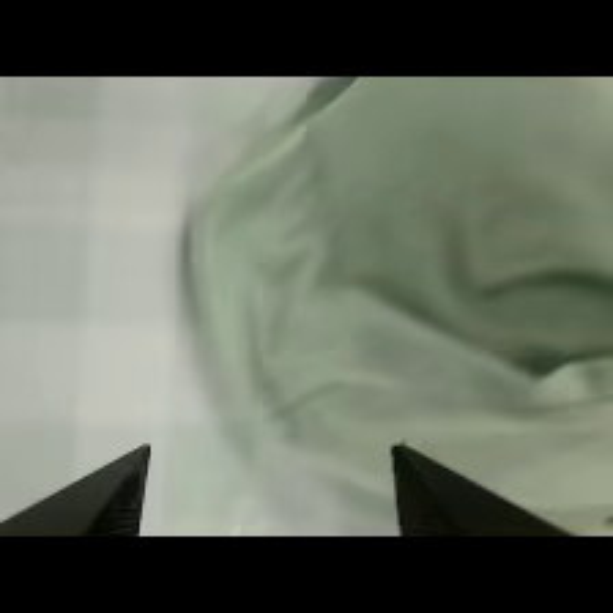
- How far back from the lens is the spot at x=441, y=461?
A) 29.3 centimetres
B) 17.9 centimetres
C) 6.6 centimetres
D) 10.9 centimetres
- A)
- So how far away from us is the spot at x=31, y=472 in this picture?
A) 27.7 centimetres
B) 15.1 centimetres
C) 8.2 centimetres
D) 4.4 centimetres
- A)
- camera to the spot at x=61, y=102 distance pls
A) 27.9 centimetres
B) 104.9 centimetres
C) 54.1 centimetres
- A)
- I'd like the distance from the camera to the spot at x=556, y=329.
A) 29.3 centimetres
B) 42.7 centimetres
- A)
